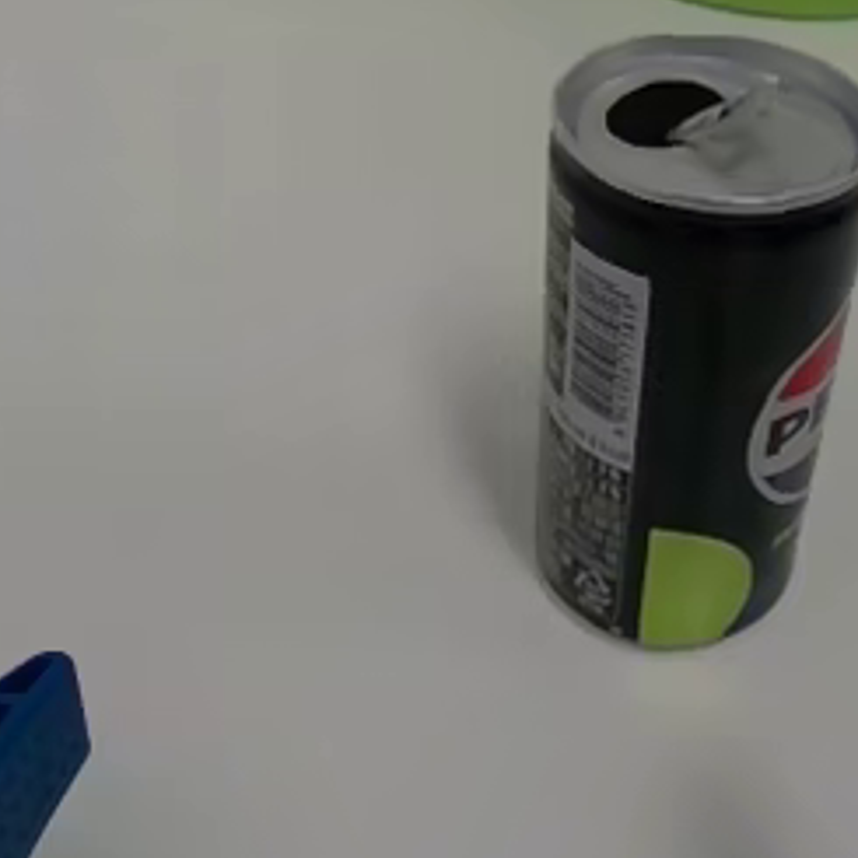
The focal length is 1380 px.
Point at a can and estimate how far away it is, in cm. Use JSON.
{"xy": [702, 243], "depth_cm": 20.4}
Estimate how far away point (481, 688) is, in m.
0.254
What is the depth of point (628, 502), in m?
0.239
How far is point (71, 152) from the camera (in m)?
0.383
